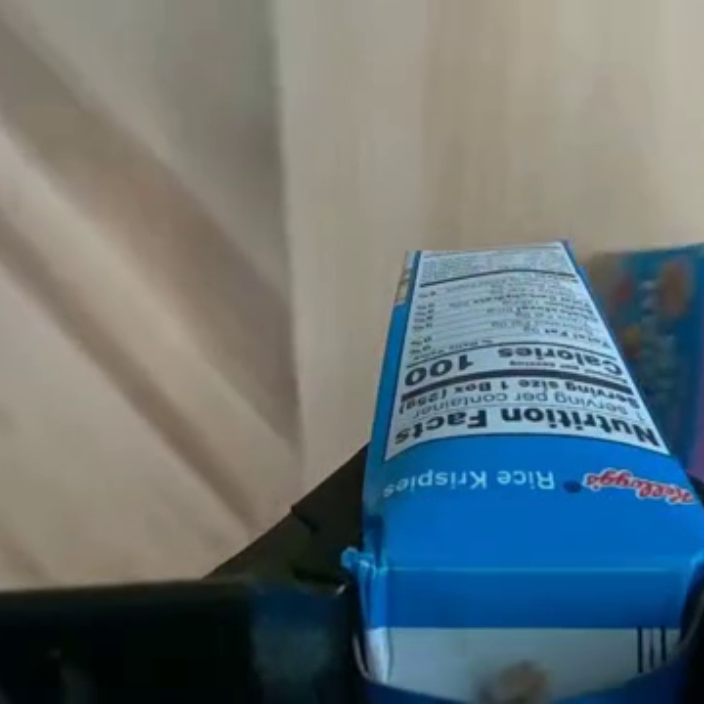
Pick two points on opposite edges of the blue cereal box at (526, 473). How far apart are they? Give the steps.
Actual size ~ 3.7 cm
Opposite edges: (366, 473), (685, 473)
Apparent size = 685 - 366 = 319 px
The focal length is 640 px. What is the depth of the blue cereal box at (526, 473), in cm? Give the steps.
Distance from the camera = focal length * actual size / apparent size = 640 * 3.7 / 319 = 7.4 cm
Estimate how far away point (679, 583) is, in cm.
6.0
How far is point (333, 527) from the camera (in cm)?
7.1
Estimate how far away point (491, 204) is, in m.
0.242
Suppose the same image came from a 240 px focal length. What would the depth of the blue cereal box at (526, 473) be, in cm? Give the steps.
Distance from the camera = focal length * actual size / apparent size = 240 * 3.7 / 319 = 2.8 cm
